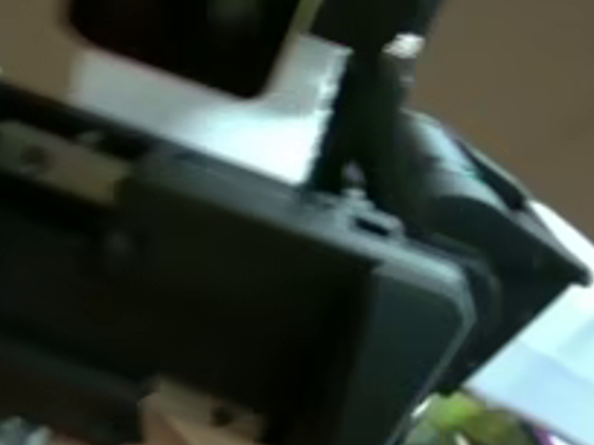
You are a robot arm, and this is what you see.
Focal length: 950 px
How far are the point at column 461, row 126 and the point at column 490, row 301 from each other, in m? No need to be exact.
0.65
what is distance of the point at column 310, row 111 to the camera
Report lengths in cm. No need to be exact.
19
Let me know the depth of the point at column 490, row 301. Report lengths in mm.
287
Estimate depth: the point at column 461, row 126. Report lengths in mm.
920
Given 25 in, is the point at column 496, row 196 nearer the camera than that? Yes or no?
Yes
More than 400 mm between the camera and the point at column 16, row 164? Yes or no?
No
